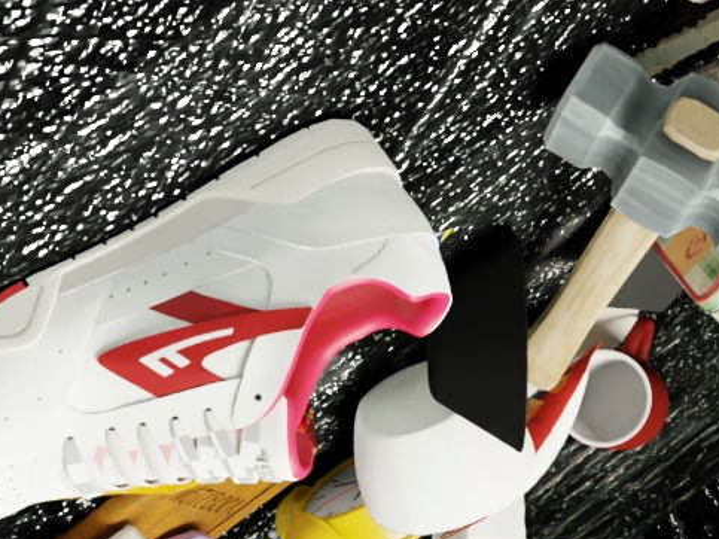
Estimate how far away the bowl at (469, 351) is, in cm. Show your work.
Endpoints: (505, 225), (502, 442)
Actual size: about 12.4 cm
Size in the image = sqrt((505 - 502)^2 + (442 - 225)^2) = 217 px
Focal length: about 1370 px
Depth = focal length * actual size / size in the image = 1370 * 12.4 / 217 = 78.3 cm
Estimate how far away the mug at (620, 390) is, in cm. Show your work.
Endpoints: (620, 312), (620, 451)
Actual size: about 10.6 cm
Size in the image = 451 - 312 = 139 px
Depth = focal length * actual size / size in the image = 1370 * 10.6 / 139 = 104.5 cm
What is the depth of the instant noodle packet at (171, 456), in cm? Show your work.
Endpoints: (61, 463), (314, 439)
Actual size: about 12.2 cm
Size in the image = sqrt((314 - 61)^2 + (463 - 439)^2) = 254 px
Depth = focal length * actual size / size in the image = 1370 * 12.2 / 254 = 65.8 cm
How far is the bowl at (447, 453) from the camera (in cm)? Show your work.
Endpoints: (362, 396), (498, 512)
Actual size: about 11.2 cm
Size in the image = sqrt((498 - 362)^2 + (512 - 396)^2) = 179 px
Depth = focal length * actual size / size in the image = 1370 * 11.2 / 179 = 85.7 cm
